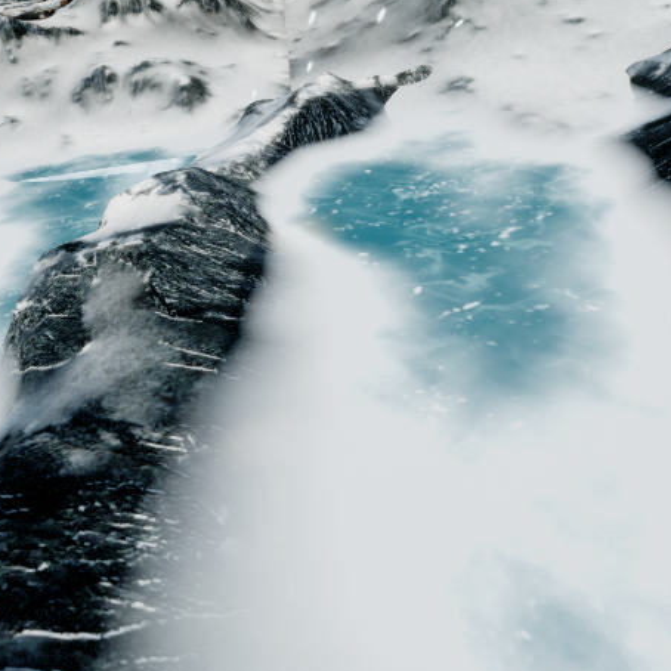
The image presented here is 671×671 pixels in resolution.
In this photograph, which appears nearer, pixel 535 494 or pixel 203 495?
pixel 203 495

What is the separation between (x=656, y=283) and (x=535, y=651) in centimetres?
138

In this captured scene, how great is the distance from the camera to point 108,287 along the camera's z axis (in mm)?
1588

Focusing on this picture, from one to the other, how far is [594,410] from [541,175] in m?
1.68

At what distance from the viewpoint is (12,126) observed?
3.99m

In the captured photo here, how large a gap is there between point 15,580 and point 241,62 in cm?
501

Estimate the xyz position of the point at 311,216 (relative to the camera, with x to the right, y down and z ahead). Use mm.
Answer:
(-154, -692, 2725)

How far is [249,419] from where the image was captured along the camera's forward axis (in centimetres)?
133

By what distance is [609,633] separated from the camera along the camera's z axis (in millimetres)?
1128

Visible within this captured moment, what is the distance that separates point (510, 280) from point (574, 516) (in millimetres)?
1135

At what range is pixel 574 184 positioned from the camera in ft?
8.55

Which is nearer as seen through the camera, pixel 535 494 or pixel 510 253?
pixel 535 494

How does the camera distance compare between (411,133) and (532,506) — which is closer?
(532,506)

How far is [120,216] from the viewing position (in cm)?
205

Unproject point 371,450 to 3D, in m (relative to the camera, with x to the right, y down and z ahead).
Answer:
(0.10, 0.34, 1.42)

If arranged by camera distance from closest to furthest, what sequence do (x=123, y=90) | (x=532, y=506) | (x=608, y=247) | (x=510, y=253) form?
(x=532, y=506) < (x=608, y=247) < (x=510, y=253) < (x=123, y=90)

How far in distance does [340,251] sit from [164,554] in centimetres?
161

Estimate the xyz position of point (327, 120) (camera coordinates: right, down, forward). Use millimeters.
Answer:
(-70, -1457, 3174)

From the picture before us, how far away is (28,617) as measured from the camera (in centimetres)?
81

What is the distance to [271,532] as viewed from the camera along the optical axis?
115 centimetres

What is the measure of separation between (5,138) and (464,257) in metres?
4.18

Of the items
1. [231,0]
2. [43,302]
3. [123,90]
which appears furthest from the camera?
[231,0]

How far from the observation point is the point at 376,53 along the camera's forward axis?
4379 mm
